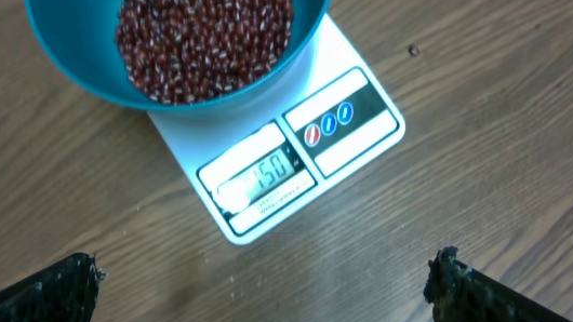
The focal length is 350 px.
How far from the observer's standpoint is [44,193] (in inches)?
10.25

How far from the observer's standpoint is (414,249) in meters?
0.258

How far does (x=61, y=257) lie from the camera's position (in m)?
0.253

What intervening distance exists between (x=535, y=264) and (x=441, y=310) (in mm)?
213

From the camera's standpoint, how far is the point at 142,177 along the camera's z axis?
26.4cm

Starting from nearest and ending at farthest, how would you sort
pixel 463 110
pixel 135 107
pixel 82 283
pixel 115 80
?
pixel 82 283 → pixel 135 107 → pixel 115 80 → pixel 463 110

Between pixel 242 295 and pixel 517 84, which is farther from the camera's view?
pixel 517 84

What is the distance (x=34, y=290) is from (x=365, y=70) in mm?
237

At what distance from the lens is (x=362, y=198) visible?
264mm

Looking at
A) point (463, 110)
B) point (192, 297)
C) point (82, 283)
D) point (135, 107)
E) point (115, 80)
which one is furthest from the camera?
point (463, 110)

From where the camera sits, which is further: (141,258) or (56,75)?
(56,75)

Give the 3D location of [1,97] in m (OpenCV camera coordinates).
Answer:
(-0.234, -0.052, 0.273)

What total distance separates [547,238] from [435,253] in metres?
0.081

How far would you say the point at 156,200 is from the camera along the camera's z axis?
0.261m

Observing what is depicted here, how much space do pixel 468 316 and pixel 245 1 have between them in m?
0.211

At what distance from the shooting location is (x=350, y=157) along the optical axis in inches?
9.96

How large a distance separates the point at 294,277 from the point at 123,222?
0.133 m

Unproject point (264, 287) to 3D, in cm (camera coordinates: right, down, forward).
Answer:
(-1.6, 9.0, 25.2)

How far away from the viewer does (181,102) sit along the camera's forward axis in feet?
0.713

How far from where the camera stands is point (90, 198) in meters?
0.260

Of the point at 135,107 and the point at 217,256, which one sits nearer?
the point at 135,107

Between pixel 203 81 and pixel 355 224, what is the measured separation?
146 mm

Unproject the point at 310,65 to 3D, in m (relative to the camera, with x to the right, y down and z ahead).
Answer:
(0.017, -0.070, 0.255)
